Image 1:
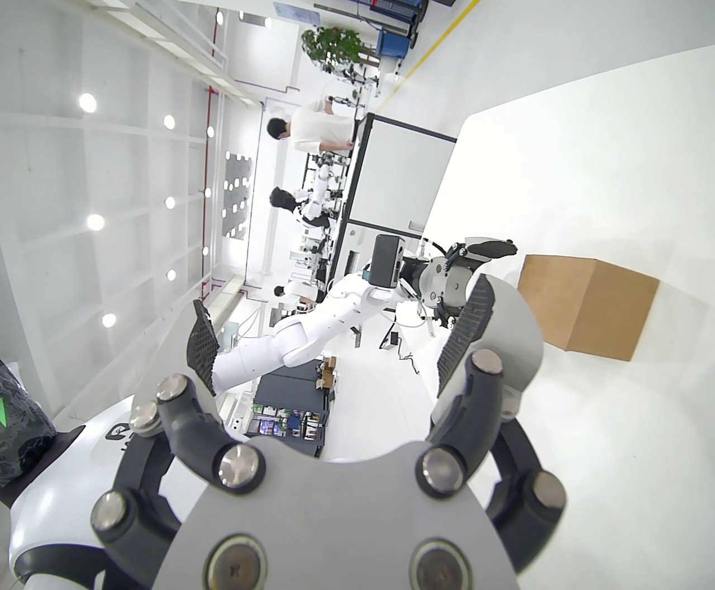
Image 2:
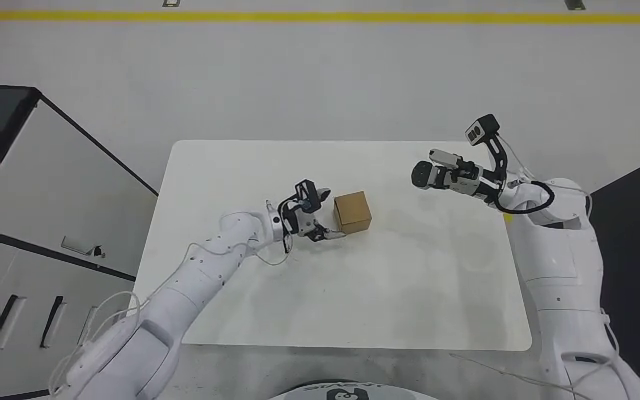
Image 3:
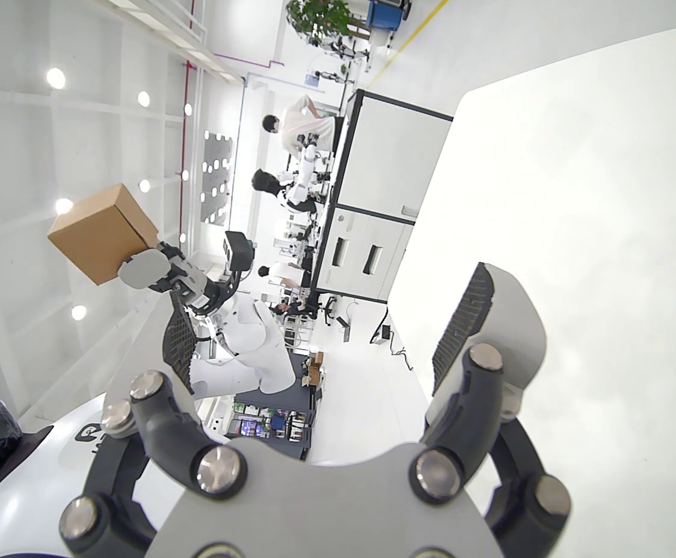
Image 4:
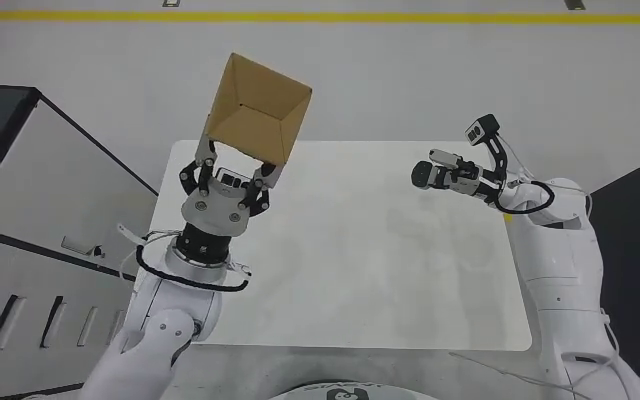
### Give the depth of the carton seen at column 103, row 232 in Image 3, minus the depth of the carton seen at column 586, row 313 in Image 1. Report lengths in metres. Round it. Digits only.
0.1

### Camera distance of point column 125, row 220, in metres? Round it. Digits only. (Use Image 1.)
3.9

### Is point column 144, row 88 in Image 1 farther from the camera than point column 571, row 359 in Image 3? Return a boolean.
True

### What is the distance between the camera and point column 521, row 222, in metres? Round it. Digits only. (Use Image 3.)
0.4

